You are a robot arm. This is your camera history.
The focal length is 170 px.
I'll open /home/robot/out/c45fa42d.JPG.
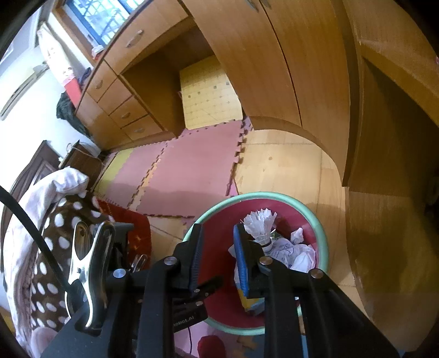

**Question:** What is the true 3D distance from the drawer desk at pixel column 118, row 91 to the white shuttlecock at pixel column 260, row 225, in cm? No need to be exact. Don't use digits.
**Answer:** one hundred sixteen centimetres

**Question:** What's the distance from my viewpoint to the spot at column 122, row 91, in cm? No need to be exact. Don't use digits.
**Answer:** eighty-five centimetres

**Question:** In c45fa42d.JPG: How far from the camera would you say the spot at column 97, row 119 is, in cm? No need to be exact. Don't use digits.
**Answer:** one hundred twenty-eight centimetres

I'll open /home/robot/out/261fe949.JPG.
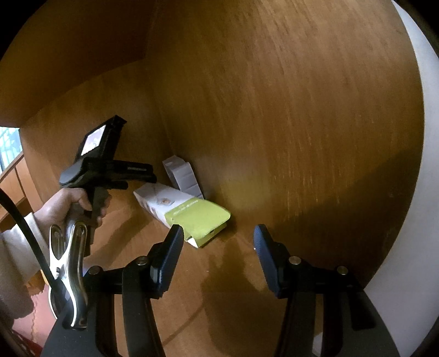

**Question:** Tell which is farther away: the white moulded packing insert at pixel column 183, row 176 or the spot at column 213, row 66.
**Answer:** the white moulded packing insert at pixel column 183, row 176

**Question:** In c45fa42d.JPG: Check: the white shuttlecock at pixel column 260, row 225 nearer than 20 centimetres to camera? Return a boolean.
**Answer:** false

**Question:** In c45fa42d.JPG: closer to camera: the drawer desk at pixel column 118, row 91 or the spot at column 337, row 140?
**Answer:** the spot at column 337, row 140

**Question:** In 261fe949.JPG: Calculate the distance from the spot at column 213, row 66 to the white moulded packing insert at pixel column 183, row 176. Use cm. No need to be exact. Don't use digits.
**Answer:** eighteen centimetres

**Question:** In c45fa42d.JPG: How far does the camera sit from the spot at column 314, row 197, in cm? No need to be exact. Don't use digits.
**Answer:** forty-nine centimetres

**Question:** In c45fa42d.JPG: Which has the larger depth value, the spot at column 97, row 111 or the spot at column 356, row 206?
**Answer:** the spot at column 97, row 111

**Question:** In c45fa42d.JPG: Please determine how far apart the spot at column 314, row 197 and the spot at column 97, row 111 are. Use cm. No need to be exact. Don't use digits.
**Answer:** one hundred seventy-four centimetres

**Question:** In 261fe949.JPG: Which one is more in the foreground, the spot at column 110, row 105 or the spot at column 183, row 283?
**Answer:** the spot at column 183, row 283

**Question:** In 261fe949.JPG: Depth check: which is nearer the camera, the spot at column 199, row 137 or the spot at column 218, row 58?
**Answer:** the spot at column 218, row 58

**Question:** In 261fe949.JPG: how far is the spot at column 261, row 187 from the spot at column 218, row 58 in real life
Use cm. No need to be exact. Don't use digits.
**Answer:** ten centimetres

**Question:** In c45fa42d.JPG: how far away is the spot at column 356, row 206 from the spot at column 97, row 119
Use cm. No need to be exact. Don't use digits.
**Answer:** one hundred ninety-eight centimetres

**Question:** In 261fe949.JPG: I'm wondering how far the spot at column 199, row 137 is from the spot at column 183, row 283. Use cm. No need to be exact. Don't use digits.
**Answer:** seventeen centimetres

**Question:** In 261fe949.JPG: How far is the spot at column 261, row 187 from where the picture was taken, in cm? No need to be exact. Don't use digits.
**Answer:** twelve centimetres

